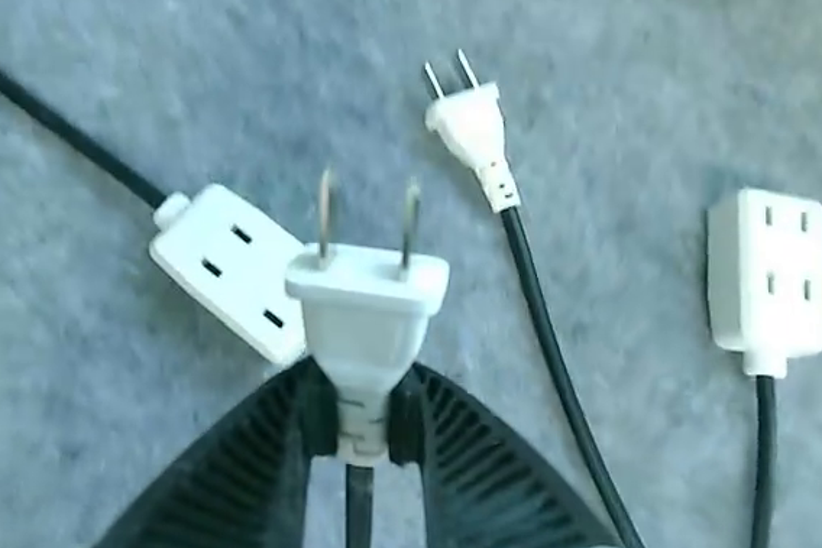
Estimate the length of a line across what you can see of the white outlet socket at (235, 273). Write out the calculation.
Actual size: about 2.9 cm
Edges: (206, 309), (277, 225)
Apparent size = sqrt((277 - 206)^2 + (309 - 225)^2) = 110 px
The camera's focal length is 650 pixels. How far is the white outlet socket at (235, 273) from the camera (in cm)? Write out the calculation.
Distance from the camera = focal length * actual size / apparent size = 650 * 2.9 / 110 = 17.1 cm
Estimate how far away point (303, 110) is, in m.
0.208
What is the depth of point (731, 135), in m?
0.229
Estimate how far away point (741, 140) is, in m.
0.229
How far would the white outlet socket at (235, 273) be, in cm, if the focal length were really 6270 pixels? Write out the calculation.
Distance from the camera = focal length * actual size / apparent size = 6270 * 2.9 / 110 = 165.3 cm
